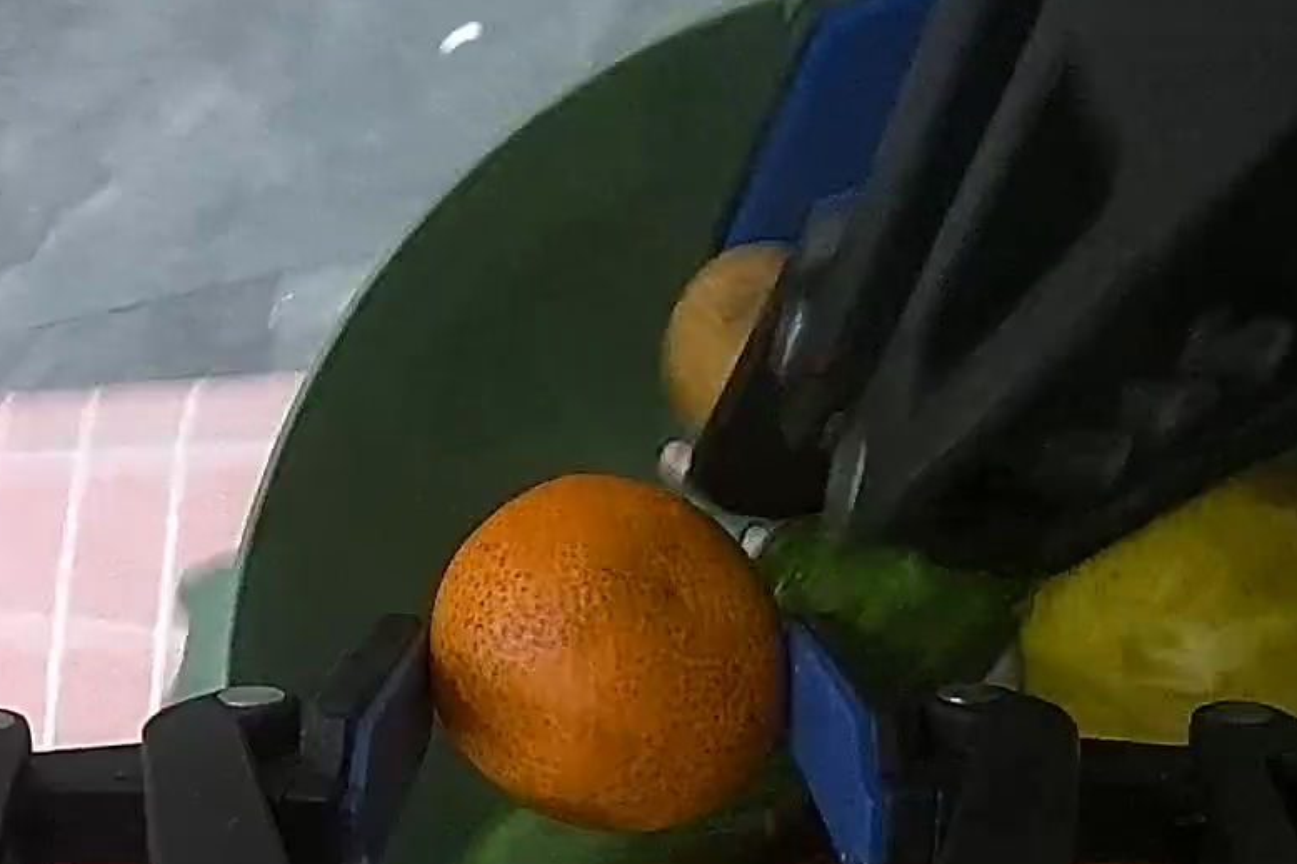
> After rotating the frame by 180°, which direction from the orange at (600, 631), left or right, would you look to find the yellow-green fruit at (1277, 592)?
left
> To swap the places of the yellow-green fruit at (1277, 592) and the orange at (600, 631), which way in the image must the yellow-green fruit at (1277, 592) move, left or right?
left
